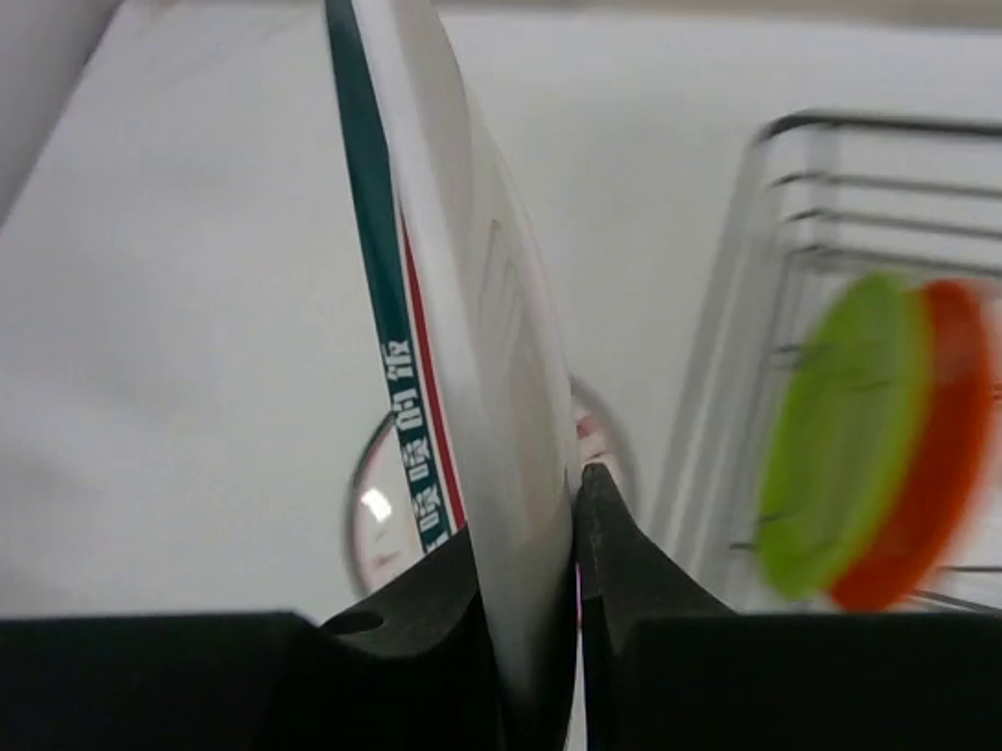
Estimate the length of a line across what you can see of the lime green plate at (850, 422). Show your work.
Actual size ≈ 13.5 cm
Edges: (789, 597), (899, 282)
Size in the image = sqrt((899 - 789)^2 + (597 - 282)^2) = 334 px
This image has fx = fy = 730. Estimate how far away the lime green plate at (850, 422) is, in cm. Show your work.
Distance from the camera = focal length * actual size / size in the image = 730 * 13.5 / 334 = 29.5 cm
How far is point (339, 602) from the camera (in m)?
0.446
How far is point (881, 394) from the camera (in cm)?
27.1
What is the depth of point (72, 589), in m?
0.502
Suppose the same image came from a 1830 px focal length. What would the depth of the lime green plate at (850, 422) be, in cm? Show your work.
Distance from the camera = focal length * actual size / size in the image = 1830 * 13.5 / 334 = 74.0 cm
